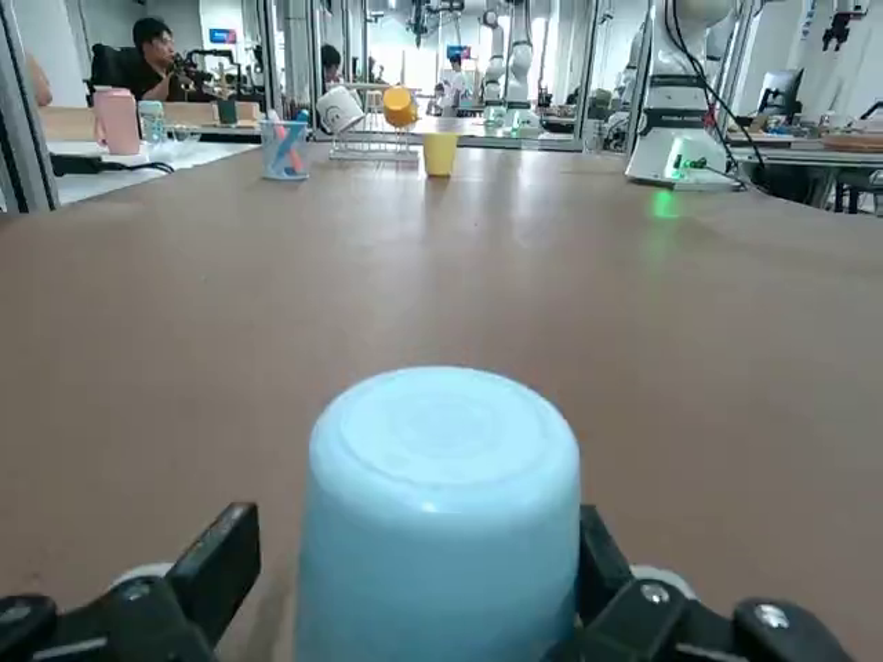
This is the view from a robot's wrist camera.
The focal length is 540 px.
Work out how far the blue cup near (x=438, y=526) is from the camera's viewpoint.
About 10 centimeters from the camera.
